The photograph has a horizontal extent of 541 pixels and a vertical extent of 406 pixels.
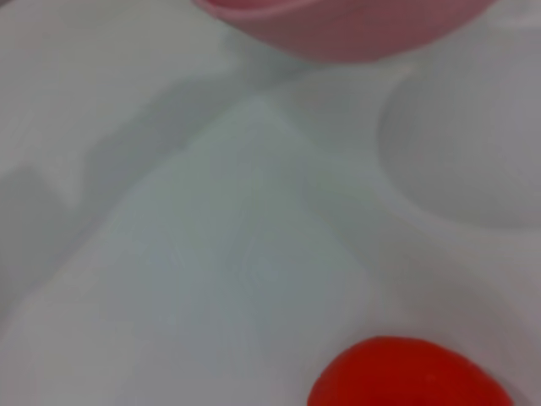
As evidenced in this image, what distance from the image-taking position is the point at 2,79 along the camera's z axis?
441 mm

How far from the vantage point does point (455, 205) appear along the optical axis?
0.846 ft
